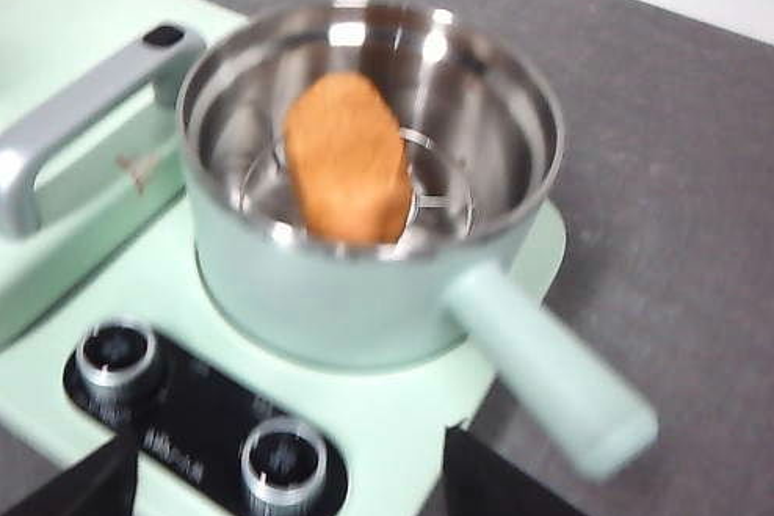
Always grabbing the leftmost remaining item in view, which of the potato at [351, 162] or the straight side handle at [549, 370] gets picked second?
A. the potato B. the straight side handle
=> B
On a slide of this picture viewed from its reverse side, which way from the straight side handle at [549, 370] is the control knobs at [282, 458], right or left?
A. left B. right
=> B
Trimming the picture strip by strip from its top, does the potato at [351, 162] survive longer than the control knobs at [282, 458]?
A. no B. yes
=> A
